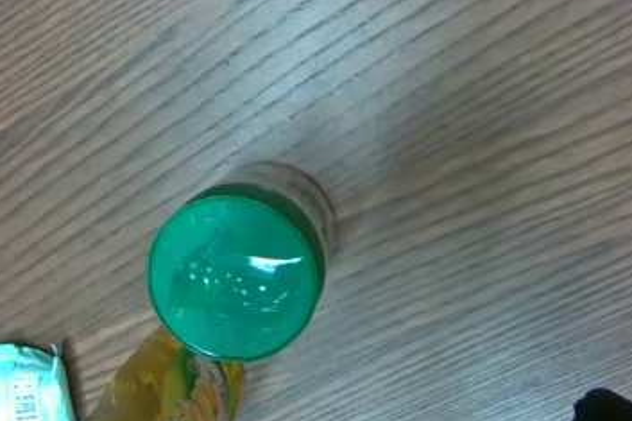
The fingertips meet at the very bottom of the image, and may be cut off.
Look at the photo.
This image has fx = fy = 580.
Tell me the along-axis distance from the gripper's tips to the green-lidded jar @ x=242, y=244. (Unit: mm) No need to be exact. 112 mm
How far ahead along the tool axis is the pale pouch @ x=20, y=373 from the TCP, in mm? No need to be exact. 170 mm
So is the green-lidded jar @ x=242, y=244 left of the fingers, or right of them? left
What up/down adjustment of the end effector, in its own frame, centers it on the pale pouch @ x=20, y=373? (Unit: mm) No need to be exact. down 140 mm
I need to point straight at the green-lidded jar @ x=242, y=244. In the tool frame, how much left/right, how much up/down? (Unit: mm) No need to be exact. left 20 mm / down 29 mm
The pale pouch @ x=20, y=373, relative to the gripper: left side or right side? left
